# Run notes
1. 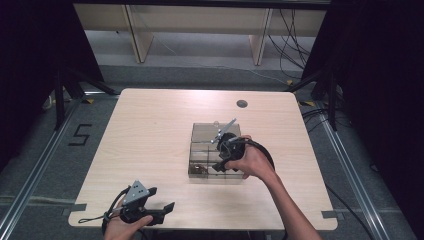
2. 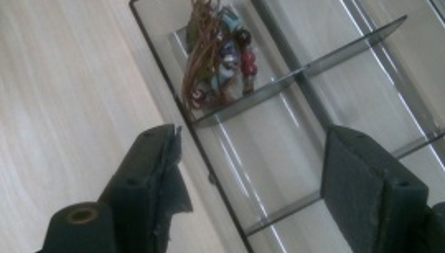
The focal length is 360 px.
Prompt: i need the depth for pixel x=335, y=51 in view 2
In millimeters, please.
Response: 175

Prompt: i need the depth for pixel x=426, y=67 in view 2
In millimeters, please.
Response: 195

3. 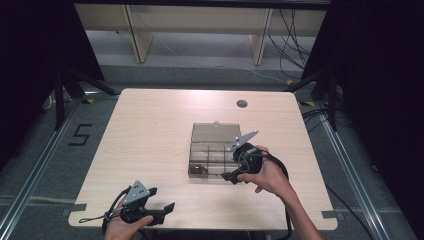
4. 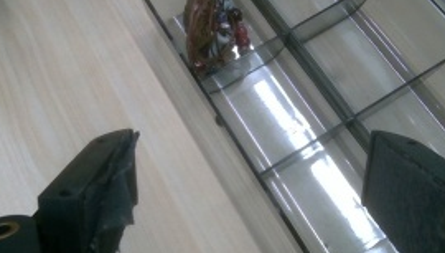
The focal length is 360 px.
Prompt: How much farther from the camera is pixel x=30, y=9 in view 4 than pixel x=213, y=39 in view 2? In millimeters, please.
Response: 66

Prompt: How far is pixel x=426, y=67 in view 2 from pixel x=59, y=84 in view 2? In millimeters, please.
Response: 206

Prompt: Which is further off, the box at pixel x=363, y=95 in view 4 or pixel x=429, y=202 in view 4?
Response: box at pixel x=363, y=95 in view 4

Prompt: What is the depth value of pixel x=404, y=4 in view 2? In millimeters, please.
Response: 202

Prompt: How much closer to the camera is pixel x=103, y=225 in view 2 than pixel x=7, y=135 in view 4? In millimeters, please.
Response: 151

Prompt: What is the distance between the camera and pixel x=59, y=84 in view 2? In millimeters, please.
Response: 209

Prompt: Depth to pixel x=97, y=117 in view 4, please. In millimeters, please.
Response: 215

